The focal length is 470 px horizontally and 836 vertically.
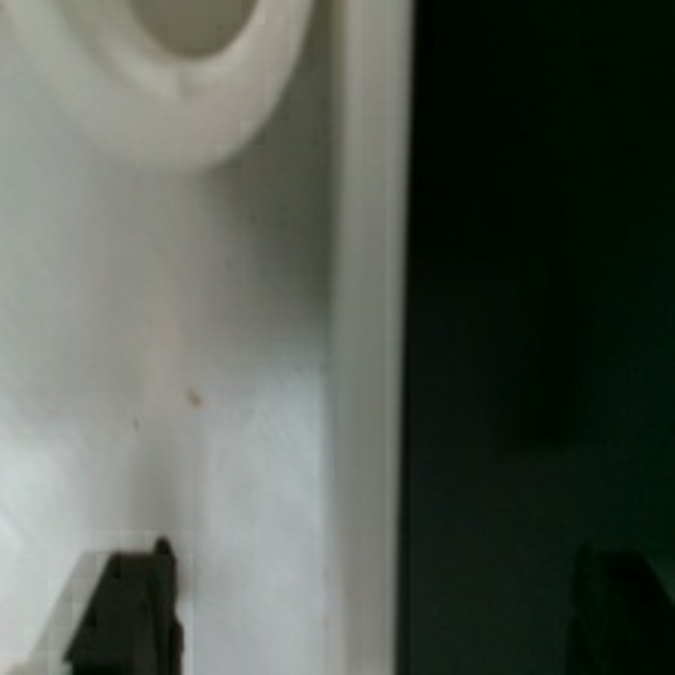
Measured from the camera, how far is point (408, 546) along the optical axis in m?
0.092

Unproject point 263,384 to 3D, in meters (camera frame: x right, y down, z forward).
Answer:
(-0.016, 0.006, 0.094)

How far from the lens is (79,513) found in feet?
0.312

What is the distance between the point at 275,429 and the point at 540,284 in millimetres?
52

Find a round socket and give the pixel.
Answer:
(188,46)

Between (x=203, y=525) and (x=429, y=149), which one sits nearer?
(x=429, y=149)

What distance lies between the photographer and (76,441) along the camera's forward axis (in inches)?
3.62

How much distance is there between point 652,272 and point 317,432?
65 millimetres

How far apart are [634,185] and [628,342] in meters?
0.016

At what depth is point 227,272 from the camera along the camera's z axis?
8.8cm

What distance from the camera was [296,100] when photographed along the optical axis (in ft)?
0.274

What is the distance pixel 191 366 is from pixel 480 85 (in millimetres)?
59

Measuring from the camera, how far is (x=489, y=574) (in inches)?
3.75

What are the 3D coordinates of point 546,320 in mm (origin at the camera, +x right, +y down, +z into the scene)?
(37, -1, 85)

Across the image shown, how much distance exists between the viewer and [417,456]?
0.289 ft

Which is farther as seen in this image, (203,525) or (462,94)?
(203,525)

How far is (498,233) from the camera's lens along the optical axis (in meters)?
0.081
